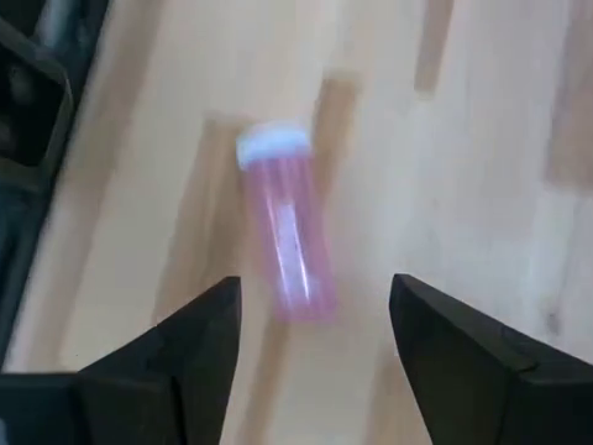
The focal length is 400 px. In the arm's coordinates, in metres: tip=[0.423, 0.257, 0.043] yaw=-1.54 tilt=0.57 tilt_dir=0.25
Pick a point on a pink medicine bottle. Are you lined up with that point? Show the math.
Pink medicine bottle: pixel (288, 235)
Where the gripper would land: (325, 296)
Offset right in the image: about -0.012 m
Offset up in the image: about 0.021 m
Image right, in the arm's axes = (cos(yaw), sin(yaw)) = (cos(-1.54), sin(-1.54)) = (0.031, -1.000)
Image up, in the arm's axes = (-sin(yaw), cos(yaw)) = (1.000, 0.031)
Move = offset right * image right + offset up * image up = -0.012 * (0.031, -1.000) + 0.021 * (1.000, 0.031) = (0.021, 0.013) m
Target = tip + move = (0.423, 0.257) + (0.021, 0.013) = (0.444, 0.270) m
Distance to move = sqrt(0.021^2 + 0.013^2) = 0.025 m
Lined up (within 0.02 m)? 0.025 >= 0.02, so no
